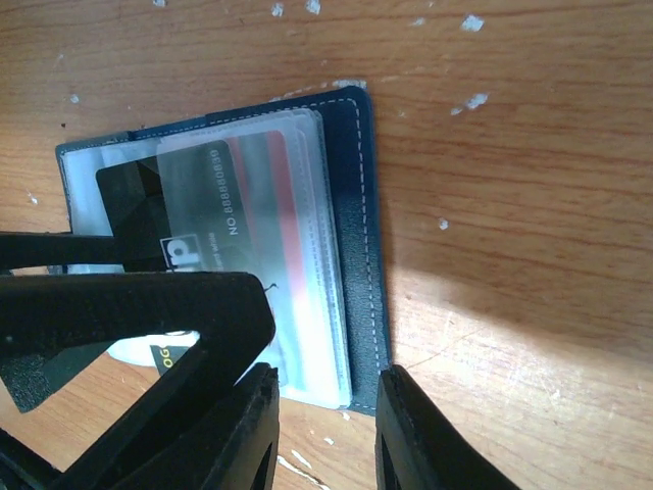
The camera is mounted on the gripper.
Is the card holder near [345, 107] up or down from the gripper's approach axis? up
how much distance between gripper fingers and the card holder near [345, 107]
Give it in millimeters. 73 millimeters
